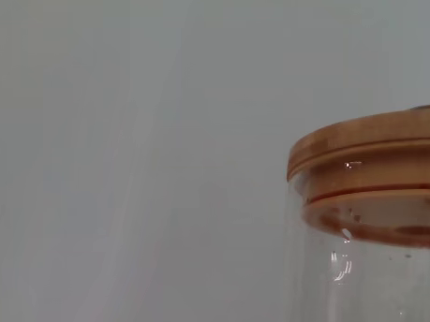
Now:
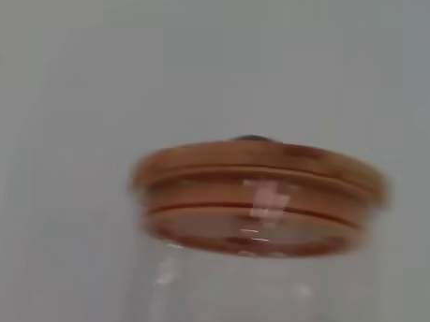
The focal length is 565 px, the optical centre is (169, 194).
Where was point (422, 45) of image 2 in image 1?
out of view
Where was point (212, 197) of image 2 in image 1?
[393, 178]
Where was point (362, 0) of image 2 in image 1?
out of view
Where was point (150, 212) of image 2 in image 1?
[312, 200]
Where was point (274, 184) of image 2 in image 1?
out of view
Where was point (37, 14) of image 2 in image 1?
out of view
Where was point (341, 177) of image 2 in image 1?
out of view
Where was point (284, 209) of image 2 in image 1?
out of view
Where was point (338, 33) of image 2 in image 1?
out of view
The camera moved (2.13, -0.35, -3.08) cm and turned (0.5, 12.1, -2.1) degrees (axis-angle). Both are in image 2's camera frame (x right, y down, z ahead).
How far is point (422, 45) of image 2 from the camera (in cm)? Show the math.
Same point in image 1: out of view, so can't triangulate
Depth: about 46.5 cm
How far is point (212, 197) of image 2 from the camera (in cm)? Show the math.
Same point in image 1: (393, 178)
Lens distortion: small
Without the rotation = (393, 178) rotated by (-0.5, -12.1, 2.1) degrees = (264, 189)
Parallax in x = 264 - 212 = 52 px
Pixels from centre = 264 - 169 = 95 px
Depth = (focal length * move right - pixels from centre * move ahead) / parallax = (565 * 2.13 - 95 * (-3.08)) / 52 = (1203.45 - (-292.6)) / 52 = 1496.05 / 52 = 28.8 cm
